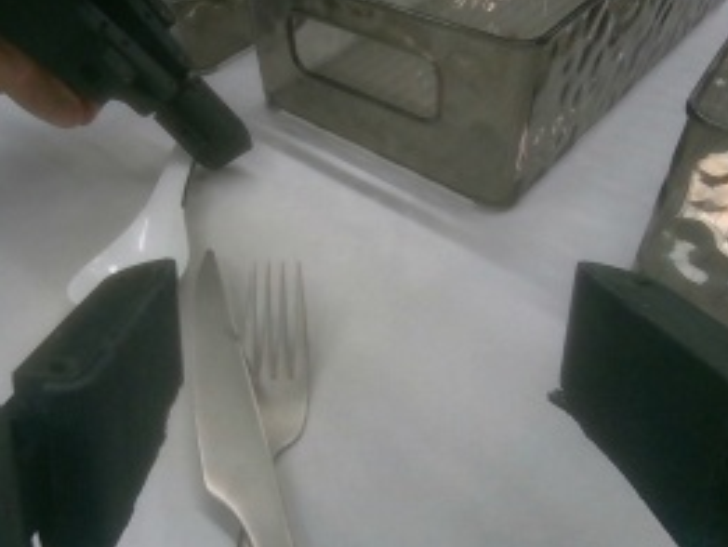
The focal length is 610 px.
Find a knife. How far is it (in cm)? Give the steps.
Pixel: (232, 447)
Opposite edges: (198, 436), (257, 420)
Span in the image = √((257 − 198)² + (436 − 420)²) = 61 px
Physical span ≈ 1.9 cm
Depth = focal length × physical span ÷ span in the image = 610 × 1.9 ÷ 61 = 19.0 cm
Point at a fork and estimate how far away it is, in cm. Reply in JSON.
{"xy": [274, 336], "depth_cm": 22.1}
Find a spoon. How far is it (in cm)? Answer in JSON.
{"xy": [152, 241], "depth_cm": 25.1}
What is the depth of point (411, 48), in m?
0.23
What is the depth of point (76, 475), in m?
0.07
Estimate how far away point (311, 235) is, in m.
0.26
